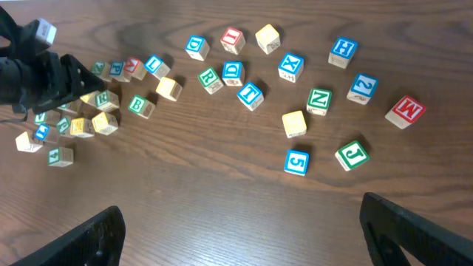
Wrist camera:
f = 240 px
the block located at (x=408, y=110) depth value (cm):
31.9
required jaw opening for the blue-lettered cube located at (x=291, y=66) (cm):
3.6
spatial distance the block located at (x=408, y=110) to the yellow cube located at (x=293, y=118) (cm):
15.1
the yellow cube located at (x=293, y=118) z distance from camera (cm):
35.5
